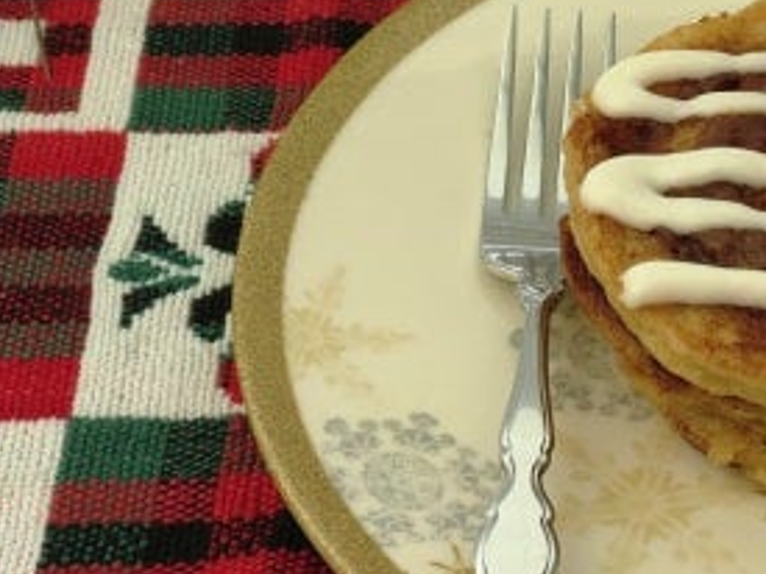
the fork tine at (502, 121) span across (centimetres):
0.3
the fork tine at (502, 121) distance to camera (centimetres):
53.3
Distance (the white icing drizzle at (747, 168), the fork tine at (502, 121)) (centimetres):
6.7
